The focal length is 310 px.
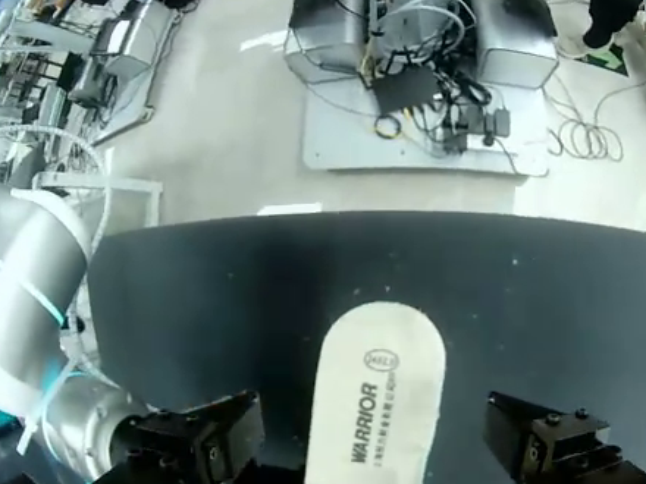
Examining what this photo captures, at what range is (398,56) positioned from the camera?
0.832m

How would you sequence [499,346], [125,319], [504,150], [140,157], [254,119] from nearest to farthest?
[499,346] → [125,319] → [504,150] → [254,119] → [140,157]

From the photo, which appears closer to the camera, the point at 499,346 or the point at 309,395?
the point at 499,346

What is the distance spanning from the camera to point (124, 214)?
137.7 cm

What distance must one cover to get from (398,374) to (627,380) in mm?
309

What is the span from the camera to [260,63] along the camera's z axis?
116.8 cm

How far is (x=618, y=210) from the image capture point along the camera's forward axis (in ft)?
2.376

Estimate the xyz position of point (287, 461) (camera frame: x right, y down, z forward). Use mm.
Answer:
(-58, 282, 332)

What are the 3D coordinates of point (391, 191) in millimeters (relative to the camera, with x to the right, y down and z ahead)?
(218, -169, 993)

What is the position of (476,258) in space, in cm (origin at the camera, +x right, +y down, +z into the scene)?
(13.9, 1.2, 25.8)

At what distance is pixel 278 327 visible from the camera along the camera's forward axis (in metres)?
0.326

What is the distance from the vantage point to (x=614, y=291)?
206 mm

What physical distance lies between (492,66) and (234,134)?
971mm

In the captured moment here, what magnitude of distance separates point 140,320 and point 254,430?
1.371 feet

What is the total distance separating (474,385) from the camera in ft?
0.839

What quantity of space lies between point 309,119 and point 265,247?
2.631ft

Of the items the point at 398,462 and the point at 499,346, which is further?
the point at 499,346

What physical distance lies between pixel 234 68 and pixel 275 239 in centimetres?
124.8

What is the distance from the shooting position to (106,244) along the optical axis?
0.444 m

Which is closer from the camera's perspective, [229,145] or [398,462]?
[398,462]

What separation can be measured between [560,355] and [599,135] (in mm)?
1055

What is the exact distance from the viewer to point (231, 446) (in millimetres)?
75

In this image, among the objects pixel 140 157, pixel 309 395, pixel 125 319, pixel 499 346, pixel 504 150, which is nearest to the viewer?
pixel 499 346
